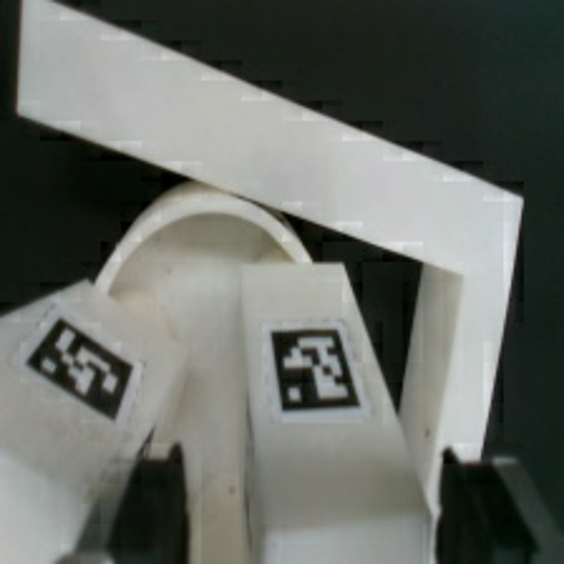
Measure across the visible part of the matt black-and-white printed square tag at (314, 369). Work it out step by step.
Actual size ≈ 2.3 cm
Edges: (270, 374), (353, 366)
Apparent size = √((353 − 270)² + (374 − 366)²) = 83 px
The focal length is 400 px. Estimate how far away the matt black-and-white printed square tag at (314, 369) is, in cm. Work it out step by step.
Depth = focal length × actual size ÷ apparent size = 400 × 2.3 ÷ 83 = 11.1 cm
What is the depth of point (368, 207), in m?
0.143
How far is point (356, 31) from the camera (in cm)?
16.2
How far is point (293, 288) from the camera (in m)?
0.130
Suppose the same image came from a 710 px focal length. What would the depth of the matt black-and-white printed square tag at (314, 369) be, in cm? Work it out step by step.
Depth = focal length × actual size ÷ apparent size = 710 × 2.3 ÷ 83 = 19.7 cm
